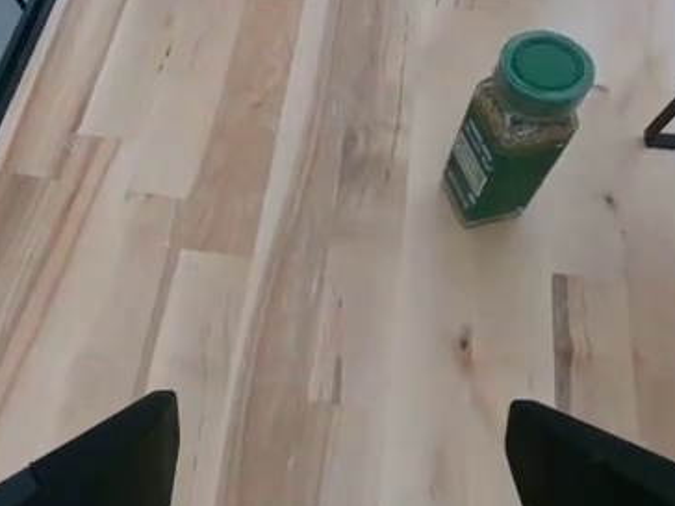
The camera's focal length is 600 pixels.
The green lid located at (544, 73) within 60 centimeters of the fingers' ends?
(a) No
(b) Yes
Answer:
b
whats the distance gripper tips -> the green-lidded jar located at (520, 123)
(a) 24.2 centimeters
(b) 35.7 centimeters
Answer:
a
